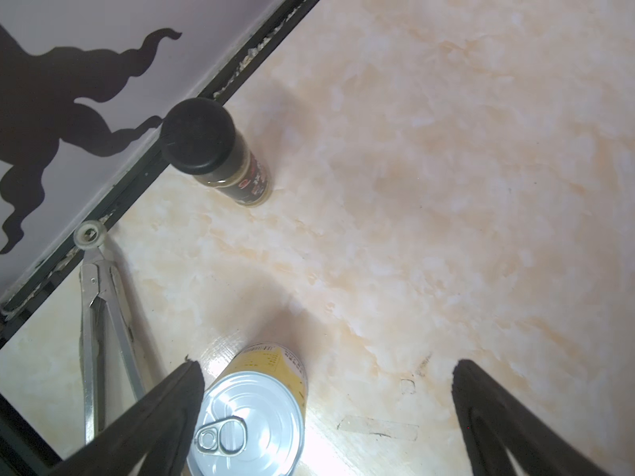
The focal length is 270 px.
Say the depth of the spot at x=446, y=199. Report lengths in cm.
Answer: 24.9 centimetres
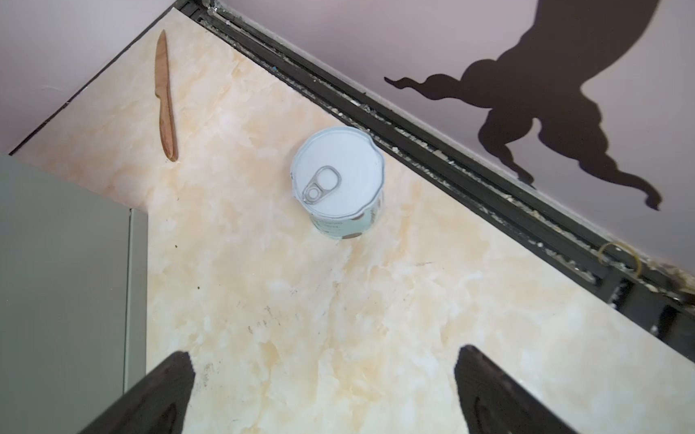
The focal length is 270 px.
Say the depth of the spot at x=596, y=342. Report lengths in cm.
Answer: 21.9 centimetres
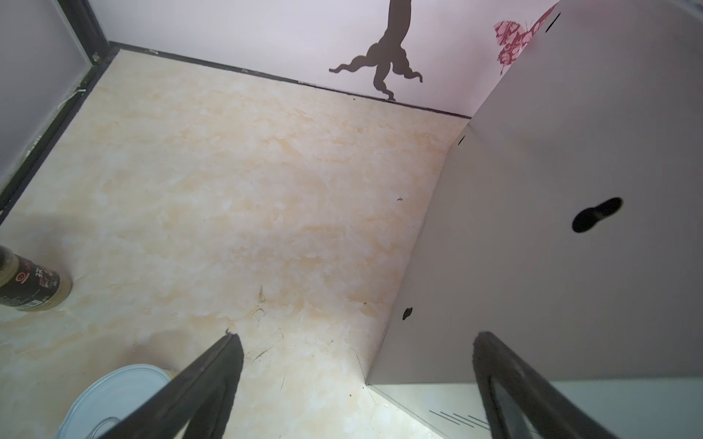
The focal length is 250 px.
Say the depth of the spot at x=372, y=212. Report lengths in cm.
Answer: 44.5 centimetres
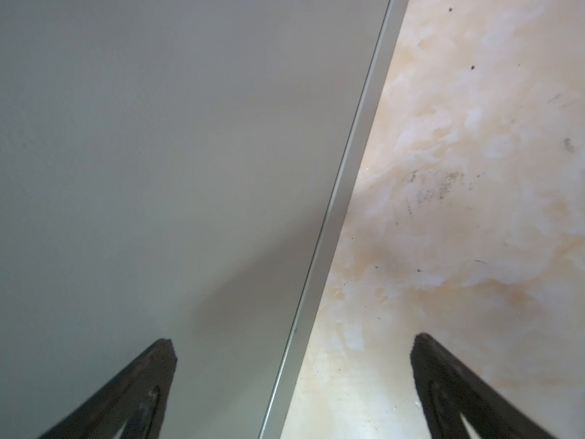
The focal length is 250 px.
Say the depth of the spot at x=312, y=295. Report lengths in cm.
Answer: 17.3 centimetres
